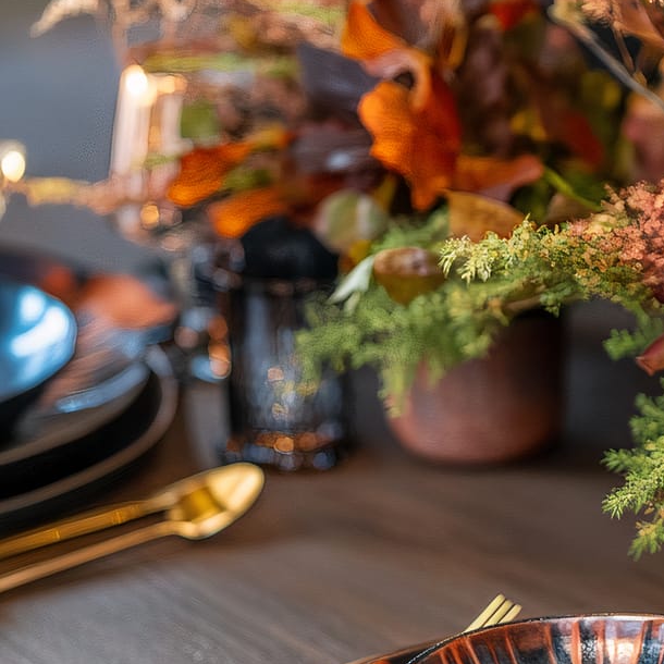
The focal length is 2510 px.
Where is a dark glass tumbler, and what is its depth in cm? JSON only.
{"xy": [277, 378], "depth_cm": 145.5}
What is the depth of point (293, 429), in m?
1.47
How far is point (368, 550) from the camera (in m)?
1.35
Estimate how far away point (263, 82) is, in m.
1.46
